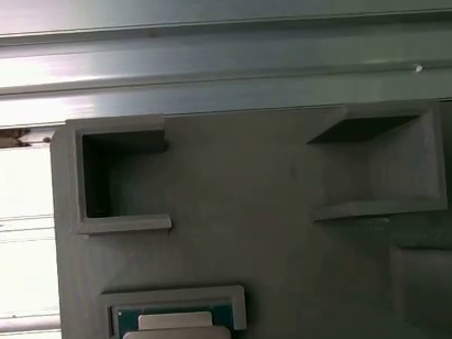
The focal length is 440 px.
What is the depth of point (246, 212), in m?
0.18
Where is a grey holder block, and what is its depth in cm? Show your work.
Pixel: (382, 150)
Edges: (328, 163), (442, 154)
Size in the image = √((442 - 328)² + (163 - 154)²) = 114 px
Physical size ≈ 4.6 cm
Distance from the camera = focal length · physical size / size in the image = 440 · 4.6 / 114 = 17.8 cm
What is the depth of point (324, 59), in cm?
19.1
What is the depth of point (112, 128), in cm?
14.6
